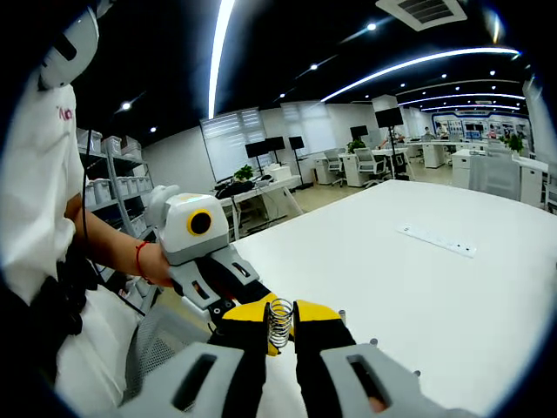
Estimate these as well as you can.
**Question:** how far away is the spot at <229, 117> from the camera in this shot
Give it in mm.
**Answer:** 4272

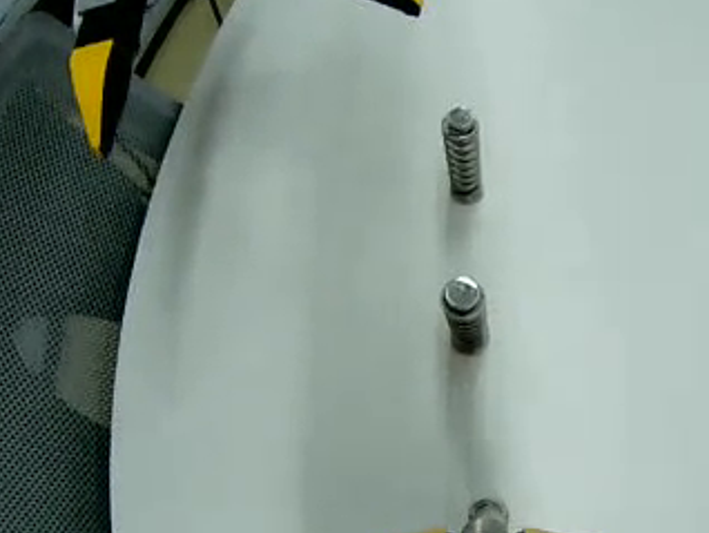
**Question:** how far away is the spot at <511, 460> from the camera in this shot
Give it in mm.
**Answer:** 181

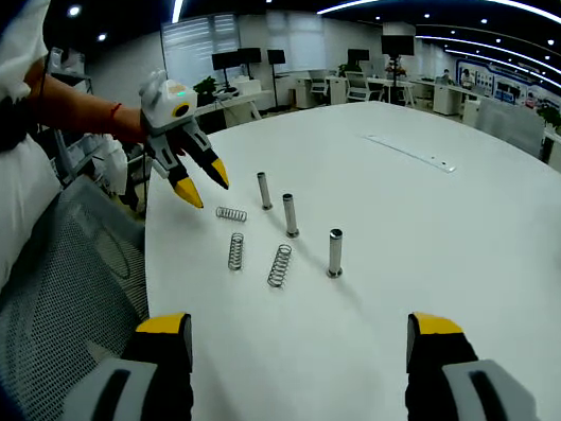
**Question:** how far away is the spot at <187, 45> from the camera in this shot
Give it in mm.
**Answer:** 3354

